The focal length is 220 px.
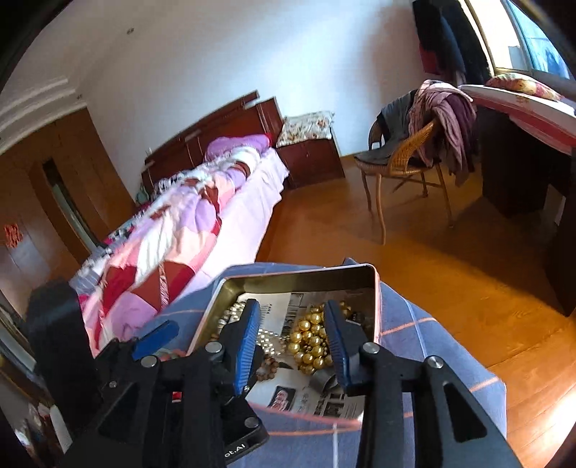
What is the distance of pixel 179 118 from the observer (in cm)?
201.1

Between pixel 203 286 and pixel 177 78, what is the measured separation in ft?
8.024

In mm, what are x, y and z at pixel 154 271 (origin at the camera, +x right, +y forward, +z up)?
(-443, 625, -79)

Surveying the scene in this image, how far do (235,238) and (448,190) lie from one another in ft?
4.619

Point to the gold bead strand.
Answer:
(310, 342)

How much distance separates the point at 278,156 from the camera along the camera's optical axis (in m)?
1.847

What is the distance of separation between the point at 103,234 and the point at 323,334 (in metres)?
3.335

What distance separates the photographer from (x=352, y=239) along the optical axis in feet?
4.075

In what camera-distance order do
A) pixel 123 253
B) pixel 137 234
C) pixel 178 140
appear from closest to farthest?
pixel 123 253 < pixel 137 234 < pixel 178 140

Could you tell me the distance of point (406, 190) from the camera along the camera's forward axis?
1387mm

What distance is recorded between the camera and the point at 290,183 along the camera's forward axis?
79.00 inches

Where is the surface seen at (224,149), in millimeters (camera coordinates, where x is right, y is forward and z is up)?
(-568, 1725, 847)

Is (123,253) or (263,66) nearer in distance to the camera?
(123,253)

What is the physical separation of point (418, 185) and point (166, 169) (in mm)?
2607

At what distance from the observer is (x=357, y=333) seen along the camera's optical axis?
0.290ft

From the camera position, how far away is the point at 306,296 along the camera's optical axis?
0.262 meters

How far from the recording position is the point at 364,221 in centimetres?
131.9

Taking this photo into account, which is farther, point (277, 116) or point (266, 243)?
point (277, 116)
